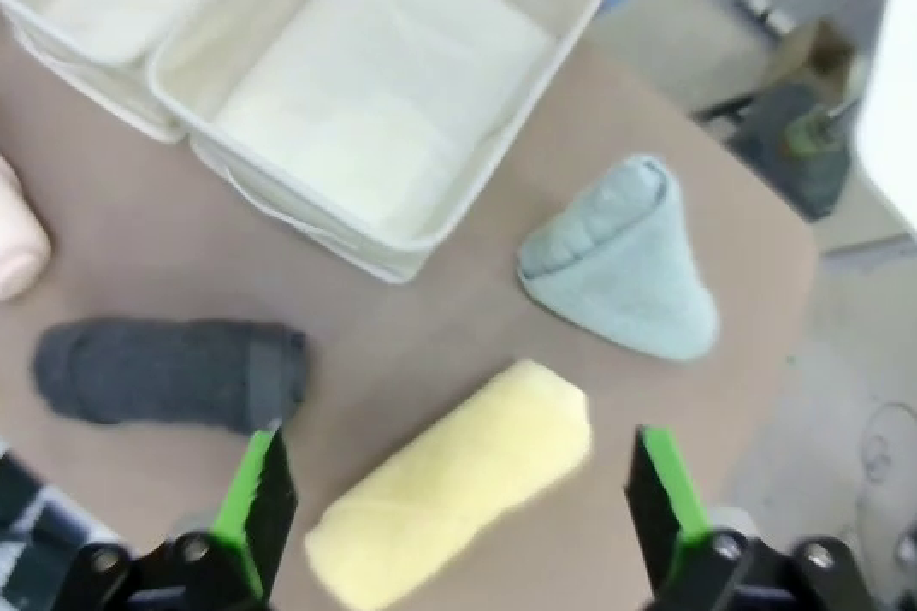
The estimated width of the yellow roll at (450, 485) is 0.084m.
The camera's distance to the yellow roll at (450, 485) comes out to 0.413m.
